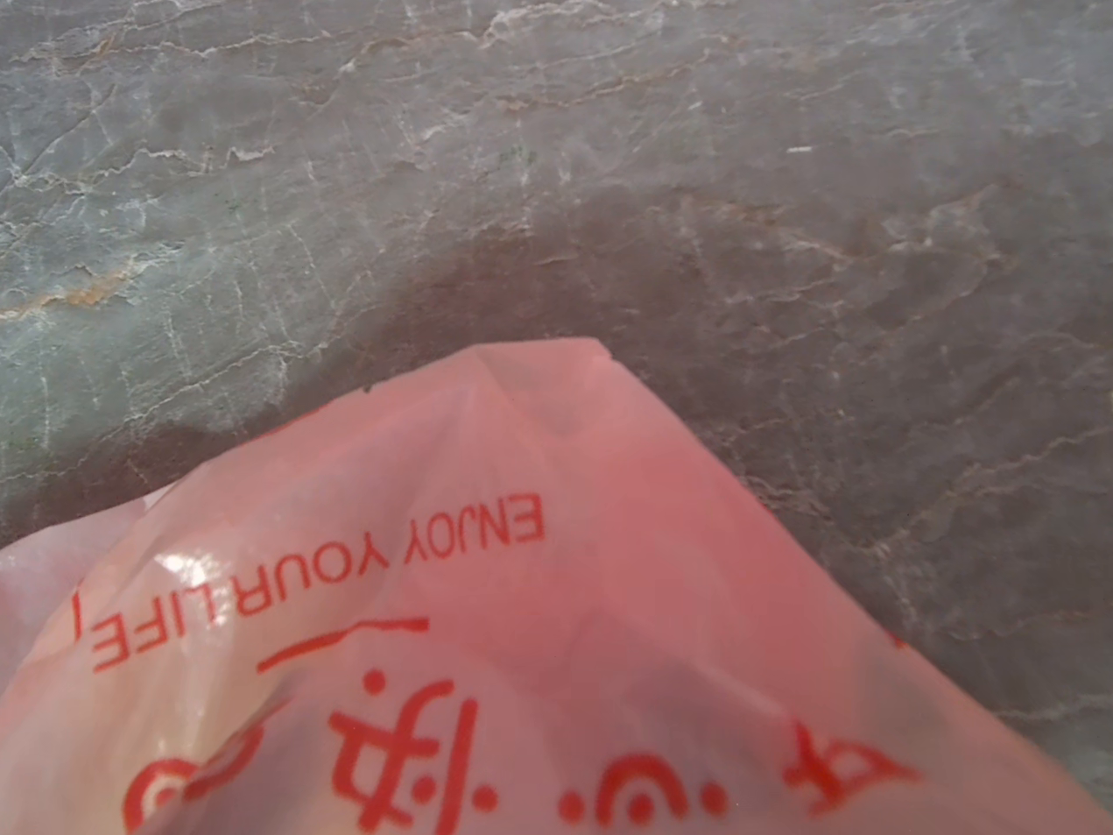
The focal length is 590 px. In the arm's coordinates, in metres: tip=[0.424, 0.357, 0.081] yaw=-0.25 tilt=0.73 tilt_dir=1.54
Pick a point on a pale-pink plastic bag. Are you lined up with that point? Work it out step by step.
Pale-pink plastic bag: pixel (314, 688)
Spot straight below the gripper: (516, 634)
Gap right in the image ≈ -0.024 m
Gap up in the image ≈ 0.003 m
Image right, in the arm's axes = (cos(yaw), sin(yaw)) = (cos(-0.25), sin(-0.25)) = (0.969, -0.247)
Image up, in the arm's axes = (-sin(yaw), cos(yaw)) = (0.247, 0.969)
Move = gap right · image right + gap up · image up = -0.024 · (0.969, -0.247) + 0.003 · (0.247, 0.969) = (-0.023, 0.009) m
Goal = tip + move = (0.424, 0.357) + (-0.023, 0.009) = (0.401, 0.366) m
Distance to move = √((-0.023)² + 0.009²) = 0.025 m
Lined up (within 0.02 m)? 0.025 ≥ 0.02, so no
